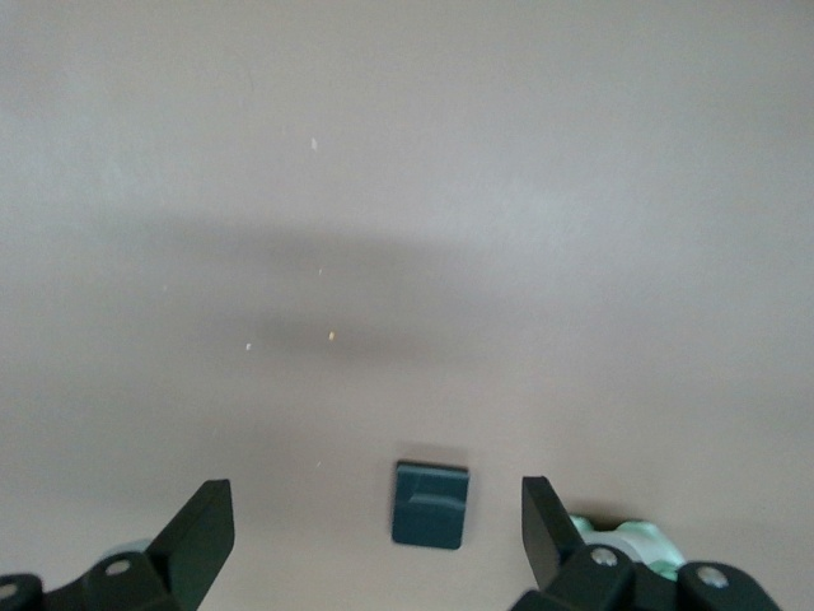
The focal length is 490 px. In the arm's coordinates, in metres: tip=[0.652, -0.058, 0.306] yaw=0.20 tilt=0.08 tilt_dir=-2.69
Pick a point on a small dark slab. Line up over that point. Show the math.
Small dark slab: pixel (430, 505)
Where the gripper would land: (420, 326)
Offset right in the image ≈ 0.008 m
Offset up in the image ≈ -0.180 m
Image right, in the arm's axes = (cos(yaw), sin(yaw)) = (cos(0.20), sin(0.20)) = (0.980, 0.199)
Image up, in the arm's axes = (-sin(yaw), cos(yaw)) = (-0.199, 0.980)
Move = offset right * image right + offset up * image up = 0.008 * (0.980, 0.199) + (-0.180) * (-0.199, 0.980) = (0.044, -0.175) m
Target = tip + move = (0.652, -0.058) + (0.044, -0.175) = (0.696, -0.233) m
Distance to move = sqrt(0.044^2 + (-0.175)^2) = 0.180 m
Lined up to begin with (within 0.02 m)? 0.180 >= 0.02, so no
